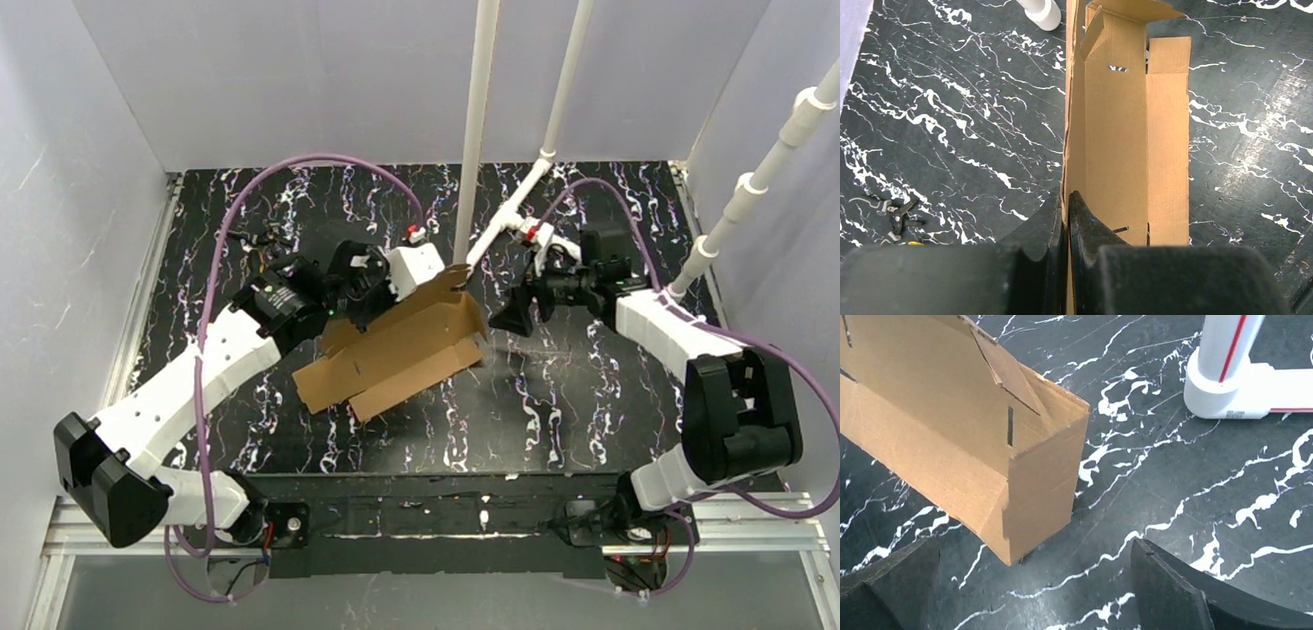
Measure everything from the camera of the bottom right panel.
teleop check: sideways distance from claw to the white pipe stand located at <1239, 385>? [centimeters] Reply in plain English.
Just about 11.5 centimeters to the right.
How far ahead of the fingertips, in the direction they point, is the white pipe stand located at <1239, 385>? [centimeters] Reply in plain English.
10.1 centimeters ahead.
